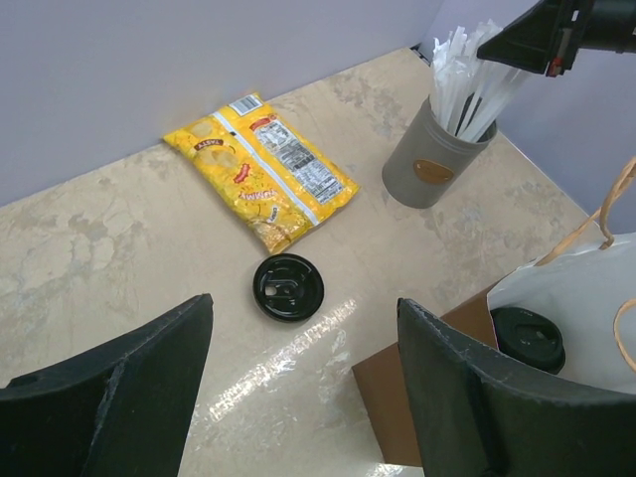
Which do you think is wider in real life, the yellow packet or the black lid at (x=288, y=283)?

The yellow packet

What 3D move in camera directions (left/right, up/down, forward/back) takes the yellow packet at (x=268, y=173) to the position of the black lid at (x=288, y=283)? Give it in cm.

Right by 3.2 cm, down by 14.9 cm and back by 5.0 cm

